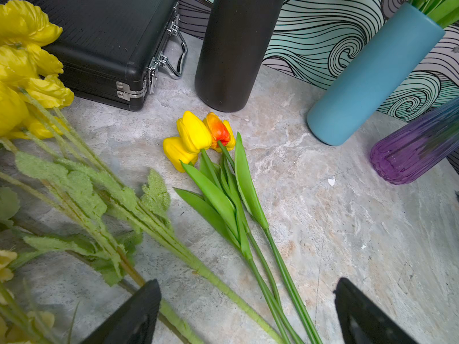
Sideways, where's the yellow tulips located at <194, 134> compared to the fingertips (cm)?

left by 6 cm

Estimate how far from the lens the yellow tulips located at <194, 134> is. Answer in cm.

22 cm

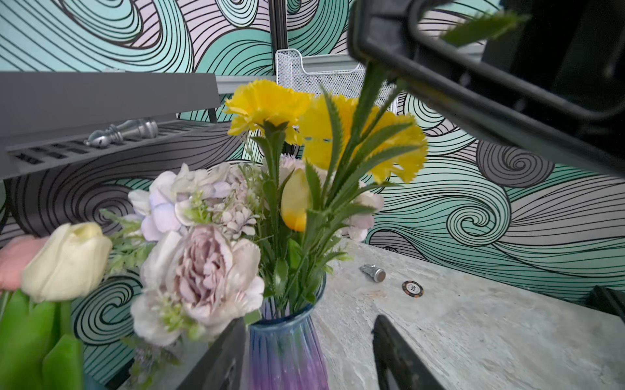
Sideways, where's the yellow tulip bud located at <295, 202> compared to the fingertips (cm)?

left by 1 cm

Estimate how far from the lens the yellow tulip bud located at <295, 202> is. Answer in cm.

16 cm

